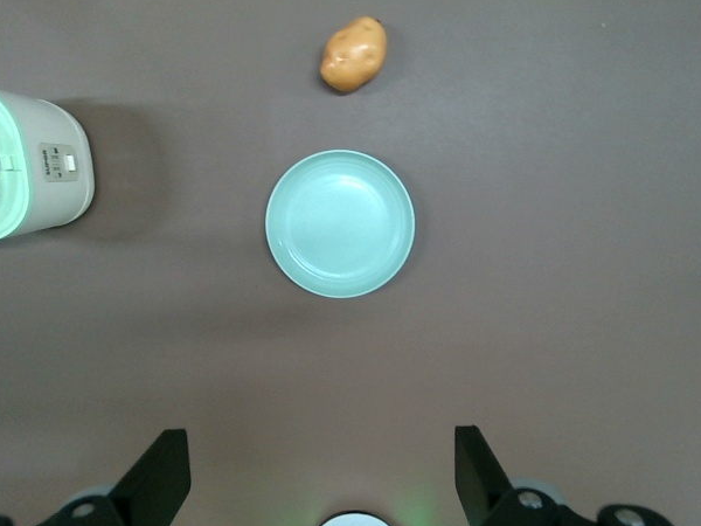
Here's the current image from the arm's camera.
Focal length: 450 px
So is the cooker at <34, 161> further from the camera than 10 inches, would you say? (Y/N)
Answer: Y.
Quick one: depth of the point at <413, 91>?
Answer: Roughly 23.1 inches.
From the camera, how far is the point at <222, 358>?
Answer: Roughly 26.1 inches.
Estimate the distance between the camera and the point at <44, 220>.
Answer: Roughly 20.6 inches.
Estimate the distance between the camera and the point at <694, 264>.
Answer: Roughly 24.8 inches.
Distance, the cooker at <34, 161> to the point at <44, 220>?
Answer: Roughly 3.0 inches.
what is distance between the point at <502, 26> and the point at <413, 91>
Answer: Roughly 5.4 inches.
